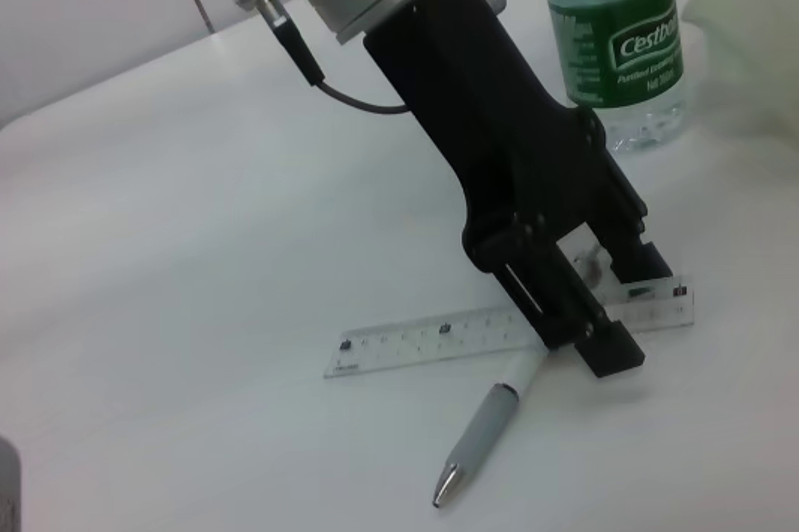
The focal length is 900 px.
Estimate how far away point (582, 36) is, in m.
0.432
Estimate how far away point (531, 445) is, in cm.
34.1
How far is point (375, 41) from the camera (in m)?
0.302
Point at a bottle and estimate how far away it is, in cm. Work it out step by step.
Pixel: (613, 29)
Edges: (557, 41), (679, 27)
Size in pixels = √((679 − 557)² + (41 − 27)²) = 123 px
True size ≈ 5.8 cm
Depth = focal length × true size / size in pixels = 900 × 5.8 / 123 = 42.4 cm
